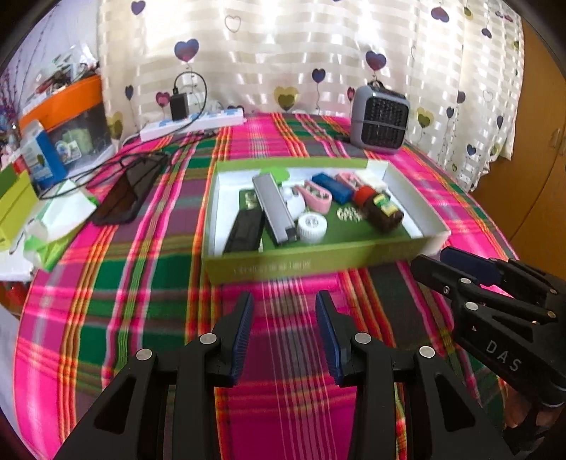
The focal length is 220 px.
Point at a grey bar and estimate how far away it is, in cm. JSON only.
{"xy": [274, 209], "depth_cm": 20.2}
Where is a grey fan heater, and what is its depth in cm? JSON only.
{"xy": [380, 118], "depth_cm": 32.0}
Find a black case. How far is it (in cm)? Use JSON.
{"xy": [245, 232], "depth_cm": 17.8}
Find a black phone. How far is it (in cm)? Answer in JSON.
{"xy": [126, 196], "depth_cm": 23.6}
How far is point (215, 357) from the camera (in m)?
0.070
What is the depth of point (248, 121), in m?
0.467
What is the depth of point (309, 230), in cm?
18.9
